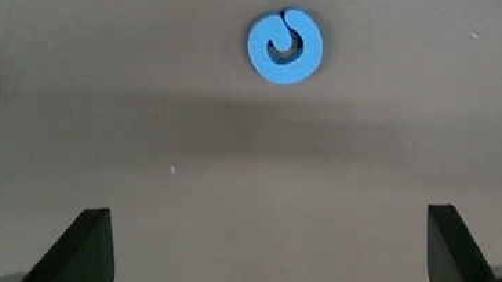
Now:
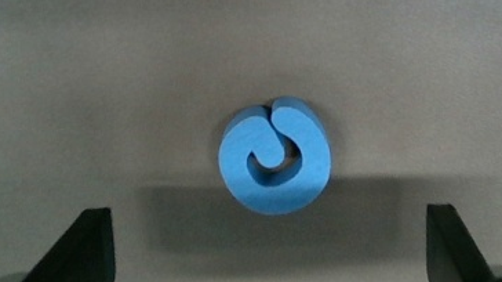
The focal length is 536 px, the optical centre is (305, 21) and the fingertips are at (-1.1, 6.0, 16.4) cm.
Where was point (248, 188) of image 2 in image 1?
[266, 65]
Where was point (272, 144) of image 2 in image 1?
[284, 35]
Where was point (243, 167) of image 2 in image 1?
[264, 50]
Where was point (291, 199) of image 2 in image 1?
[294, 74]
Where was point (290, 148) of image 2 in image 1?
[296, 39]
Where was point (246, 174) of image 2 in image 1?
[265, 55]
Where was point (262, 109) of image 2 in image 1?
[278, 13]
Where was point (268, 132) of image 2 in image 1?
[281, 26]
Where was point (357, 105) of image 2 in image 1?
[343, 15]
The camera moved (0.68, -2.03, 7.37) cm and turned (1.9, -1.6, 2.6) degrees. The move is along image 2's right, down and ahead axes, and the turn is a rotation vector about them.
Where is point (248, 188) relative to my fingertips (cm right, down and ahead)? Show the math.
In image 1: (266, 65)
Lens distortion: small
Without the rotation = (266, 65) rotated by (-1.9, 1.6, -2.6) degrees = (283, 84)
Disparity in y = 84 − 188 = -104 px
Pixels from centre = 84 − 21 = 63 px
Depth = (focal length × move down − pixels from centre × move ahead) / disparity = (536 × (-2.03) − 63 × 7.37) / (-104) = (-1088.08 − 464.31) / (-104) = -1552.39 / (-104) = 14.9 cm
Right of the camera = (x − centre x) × depth / focal length = (248 − 305) × 14.9 / 536 = -1.6 cm
Down from the camera = (y − centre y) × depth / focal length = (188 − 21) × 14.9 / 536 = 4.6 cm
Offset = (right, down, depth) − fingertips = (-1.6, 4.6, 14.9) − (-1.1, 6.0, 16.4) = (-0.5, -1.4, -1.5) cm
Between the fingers? maybe
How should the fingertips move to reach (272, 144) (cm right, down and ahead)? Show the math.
In image 1: (284, 35)
Lens distortion: small
Without the rotation = (284, 35) rotated by (-1.9, 1.6, -2.6) degrees = (300, 53)
Disparity in y = 53 − 144 = -91 px
Pixels from centre = 53 − 21 = 32 px
Depth = (focal length × move down − pixels from centre × move ahead) / disparity = (536 × (-2.03) − 32 × 7.37) / (-91) = (-1088.08 − 235.84) / (-91) = -1323.92 / (-91) = 14.5 cm
Right of the camera = (x − centre x) × depth / focal length = (272 − 305) × 14.5 / 536 = -0.9 cm
Down from the camera = (y − centre y) × depth / focal length = (144 − 21) × 14.5 / 536 = 3.3 cm
Offset = (right, down, depth) − fingertips = (-0.9, 3.3, 14.5) − (-1.1, 6.0, 16.4) = (0.2, -2.7, -1.9) cm
Between the fingers? no
